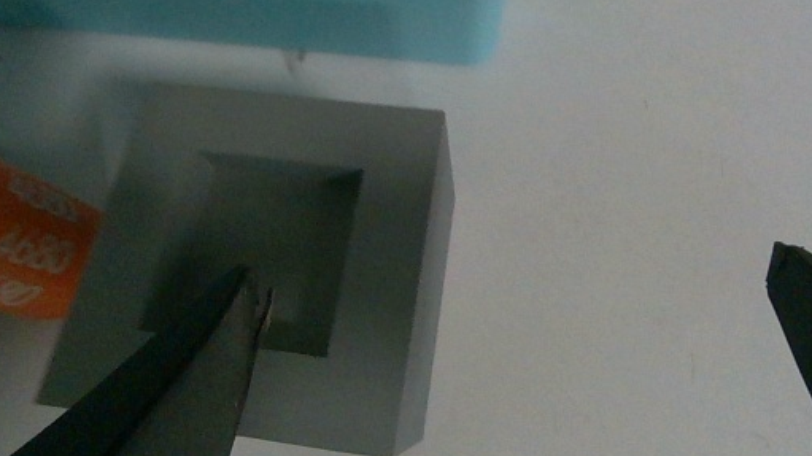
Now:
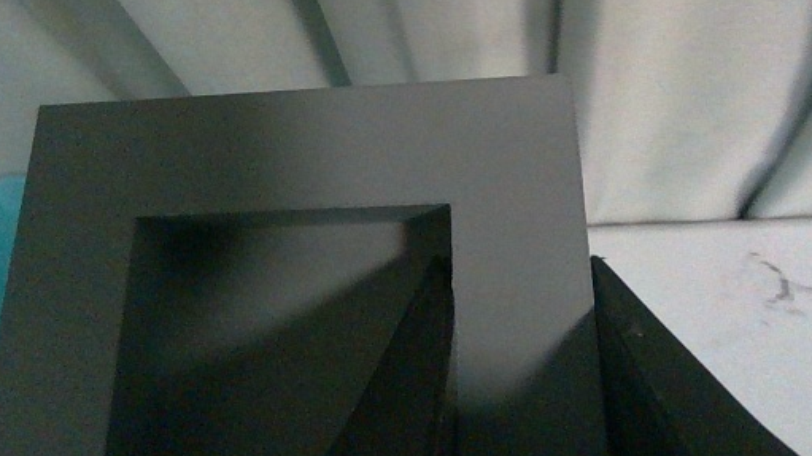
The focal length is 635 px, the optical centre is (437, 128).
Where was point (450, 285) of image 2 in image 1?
on the gripper
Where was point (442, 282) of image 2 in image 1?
on the gripper
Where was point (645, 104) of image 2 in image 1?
out of view
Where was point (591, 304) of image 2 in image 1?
on the gripper
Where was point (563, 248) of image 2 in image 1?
moved
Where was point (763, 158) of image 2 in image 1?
out of view
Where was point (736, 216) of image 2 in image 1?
out of view
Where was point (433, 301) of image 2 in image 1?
on the gripper
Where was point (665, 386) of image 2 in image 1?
on the gripper
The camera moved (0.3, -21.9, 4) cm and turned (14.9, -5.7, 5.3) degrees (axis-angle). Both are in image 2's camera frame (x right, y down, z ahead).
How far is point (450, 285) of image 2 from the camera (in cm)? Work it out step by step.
In image 1: it moves with the camera, so can't triangulate
Estimated depth ≈ 9.2 cm
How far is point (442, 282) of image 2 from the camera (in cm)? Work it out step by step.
In image 1: it moves with the camera, so can't triangulate
Estimated depth ≈ 9.2 cm
